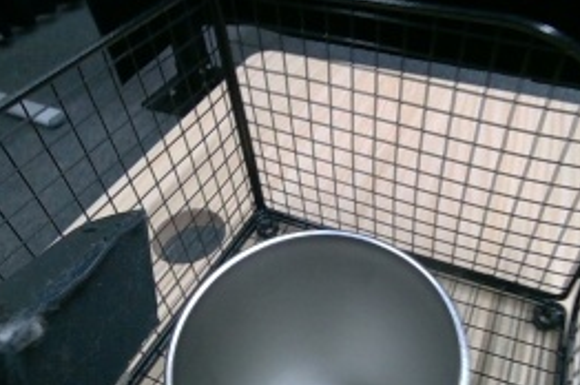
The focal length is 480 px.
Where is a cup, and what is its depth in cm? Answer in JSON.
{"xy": [315, 350], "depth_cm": 20.8}
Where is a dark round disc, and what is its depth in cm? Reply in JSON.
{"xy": [191, 233], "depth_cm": 33.0}
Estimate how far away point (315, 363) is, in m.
0.215
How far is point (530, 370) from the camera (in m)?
0.253
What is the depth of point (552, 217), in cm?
33.0
